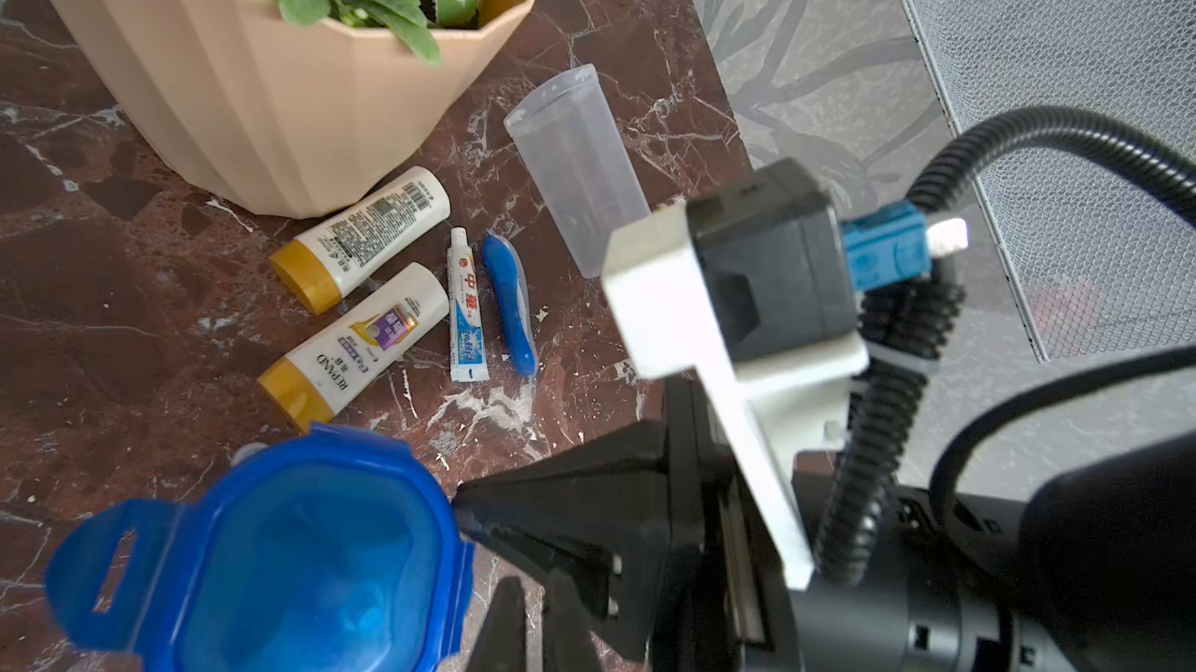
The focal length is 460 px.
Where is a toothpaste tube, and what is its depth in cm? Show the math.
Pixel: (466, 317)
Edge pixels: (464, 230), (469, 381)
Size in pixels = √((469 − 464)² + (381 − 230)²) = 151 px
Real size ≈ 10.5 cm
Depth = focal length × real size ÷ size in pixels = 460 × 10.5 ÷ 151 = 32.0 cm
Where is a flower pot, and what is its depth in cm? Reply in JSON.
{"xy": [278, 112], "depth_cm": 17.3}
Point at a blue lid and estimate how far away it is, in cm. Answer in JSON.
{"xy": [287, 603], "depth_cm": 12.9}
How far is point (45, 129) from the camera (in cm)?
24.0
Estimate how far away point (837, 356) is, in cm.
9.2
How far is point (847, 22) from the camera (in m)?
0.57
